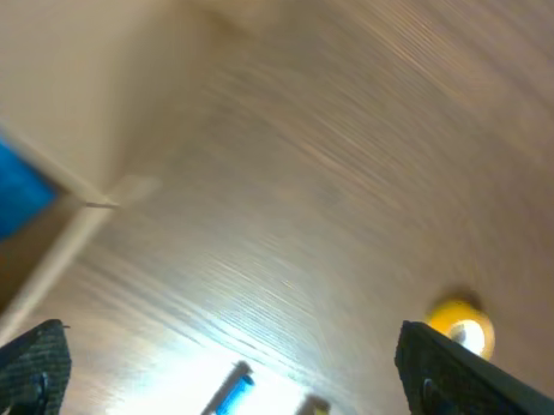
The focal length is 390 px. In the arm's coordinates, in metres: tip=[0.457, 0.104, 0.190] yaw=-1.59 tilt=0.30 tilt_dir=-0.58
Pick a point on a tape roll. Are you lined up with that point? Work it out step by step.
Tape roll: at (457, 319)
Going straight down, the gripper lands at: (193, 197)
Error right in the image: about 0.218 m
Error up in the image: about -0.105 m
Image right, in the arm's axes = (cos(yaw), sin(yaw)) = (cos(-1.59), sin(-1.59)) = (-0.019, -1.000)
Image up, in the arm's axes = (-sin(yaw), cos(yaw)) = (1.000, -0.019)
Move = error right * image right + error up * image up = 0.218 * (-0.019, -1.000) + (-0.105) * (1.000, -0.019) = (-0.109, -0.216) m
Target = tip + move = (0.457, 0.104) + (-0.109, -0.216) = (0.348, -0.112) m
Distance to move = sqrt((-0.109)^2 + (-0.216)^2) = 0.242 m
Lined up (within 0.02 m)? 0.242 >= 0.02, so no
